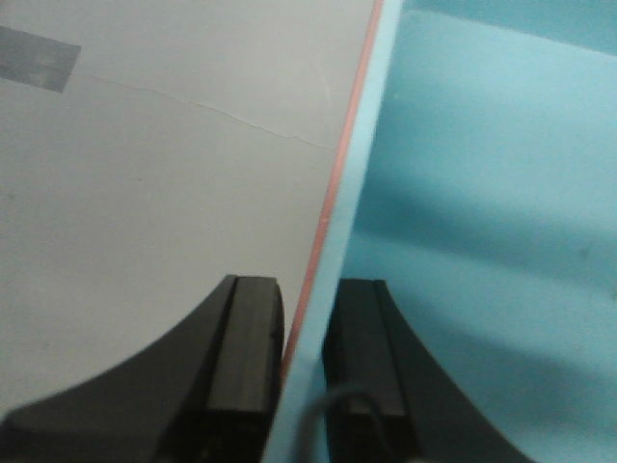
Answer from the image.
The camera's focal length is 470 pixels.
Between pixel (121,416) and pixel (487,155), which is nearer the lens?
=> Pixel (121,416).
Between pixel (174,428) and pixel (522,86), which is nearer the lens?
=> Pixel (174,428).
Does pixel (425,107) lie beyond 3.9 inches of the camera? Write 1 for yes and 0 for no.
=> 1
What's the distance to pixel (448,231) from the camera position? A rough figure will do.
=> ~7 inches.
